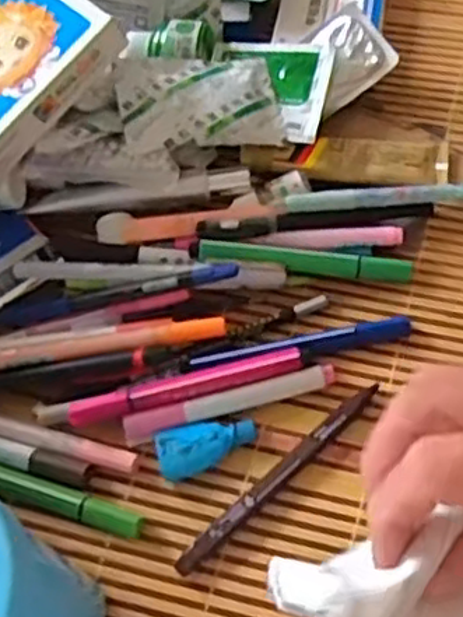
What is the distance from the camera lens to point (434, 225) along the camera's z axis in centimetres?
49.1

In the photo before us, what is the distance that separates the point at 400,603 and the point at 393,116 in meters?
0.324

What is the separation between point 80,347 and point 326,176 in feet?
0.578

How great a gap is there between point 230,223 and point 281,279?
46 millimetres

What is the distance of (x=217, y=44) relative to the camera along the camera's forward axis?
1.811 feet

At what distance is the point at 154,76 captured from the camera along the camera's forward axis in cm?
51.0

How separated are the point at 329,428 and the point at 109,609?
0.445 ft

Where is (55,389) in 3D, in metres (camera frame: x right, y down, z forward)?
(-0.095, 0.044, 0.483)

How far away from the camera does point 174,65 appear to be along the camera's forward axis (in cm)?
51.8

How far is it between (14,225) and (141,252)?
0.080m

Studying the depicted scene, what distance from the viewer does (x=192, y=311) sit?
492 mm

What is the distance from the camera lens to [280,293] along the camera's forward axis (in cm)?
48.8

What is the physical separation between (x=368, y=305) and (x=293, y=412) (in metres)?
0.077

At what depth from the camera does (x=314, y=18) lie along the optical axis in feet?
1.809

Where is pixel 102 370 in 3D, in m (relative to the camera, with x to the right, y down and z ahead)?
(-0.070, 0.033, 0.480)

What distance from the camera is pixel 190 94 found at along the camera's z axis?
50.2 cm

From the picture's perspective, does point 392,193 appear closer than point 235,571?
No

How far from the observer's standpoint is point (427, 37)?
1.819 ft

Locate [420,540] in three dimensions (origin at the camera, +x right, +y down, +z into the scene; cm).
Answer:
(7.1, 8.6, 31.0)
